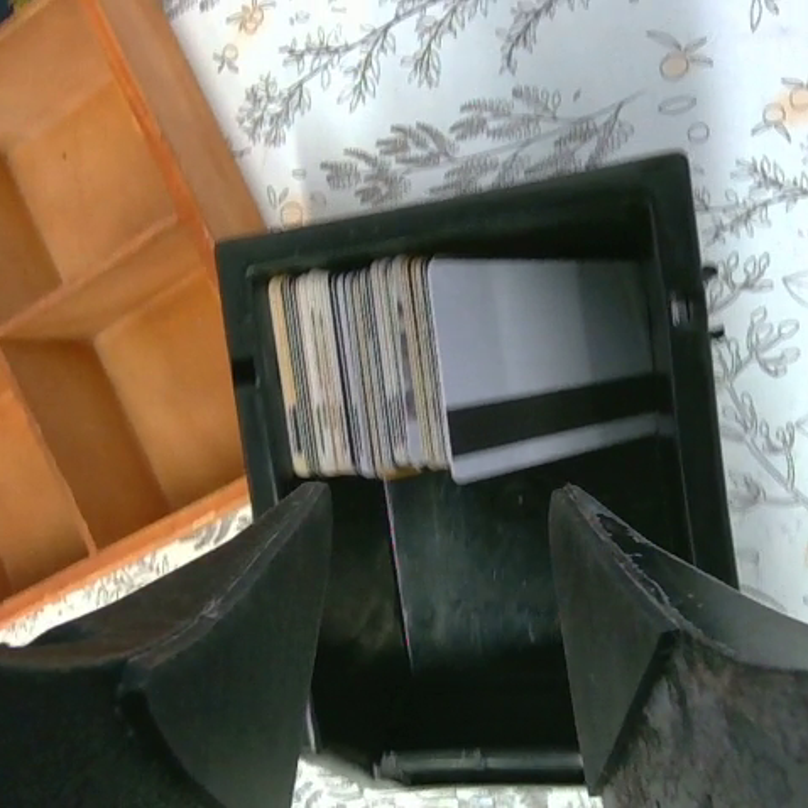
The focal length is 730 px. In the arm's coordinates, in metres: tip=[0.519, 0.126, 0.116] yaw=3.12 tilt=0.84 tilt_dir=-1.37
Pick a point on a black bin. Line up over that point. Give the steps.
Black bin: at (438, 680)
Spot straight below the gripper: (472, 476)
Error right in the picture ≈ -0.029 m
Error up in the picture ≈ -0.087 m
Picture right, in the arm's axes = (cos(yaw), sin(yaw)) = (cos(3.12), sin(3.12)) = (-1.000, 0.022)
Picture up, in the arm's axes = (-sin(yaw), cos(yaw)) = (-0.022, -1.000)
Move = error right × picture right + error up × picture up = -0.029 × (-1.000, 0.022) + (-0.087) × (-0.022, -1.000) = (0.031, 0.086) m
New position = tip + move = (0.519, 0.126) + (0.031, 0.086) = (0.550, 0.212) m
Length of the move = √(0.031² + 0.086²) = 0.091 m
Lined up before the move (within 0.02 m)? 0.091 ≥ 0.02, so no
